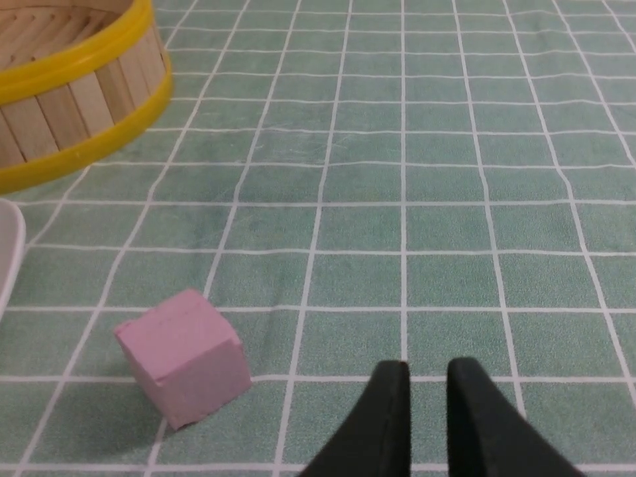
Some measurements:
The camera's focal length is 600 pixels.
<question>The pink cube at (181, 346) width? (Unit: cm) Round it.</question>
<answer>4 cm</answer>
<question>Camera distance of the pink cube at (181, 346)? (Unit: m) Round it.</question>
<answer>0.20 m</answer>
